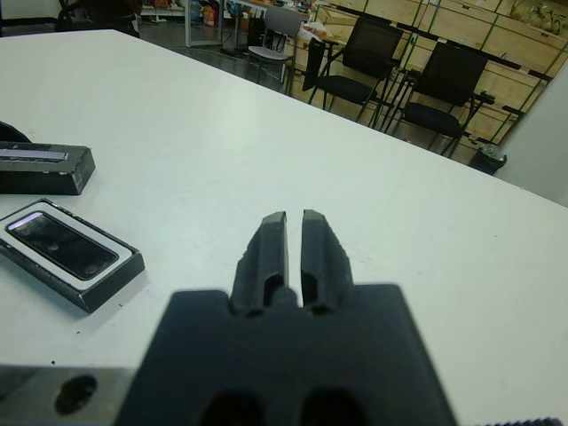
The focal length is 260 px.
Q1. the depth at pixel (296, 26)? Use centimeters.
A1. 216.4 centimeters

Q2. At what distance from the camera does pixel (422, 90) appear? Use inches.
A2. 85.5 inches

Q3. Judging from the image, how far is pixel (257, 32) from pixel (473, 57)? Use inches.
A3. 84.2 inches

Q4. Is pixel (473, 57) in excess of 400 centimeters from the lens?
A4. No

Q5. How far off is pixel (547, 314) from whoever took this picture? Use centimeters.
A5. 29.0 centimeters

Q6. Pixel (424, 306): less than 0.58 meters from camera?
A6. Yes

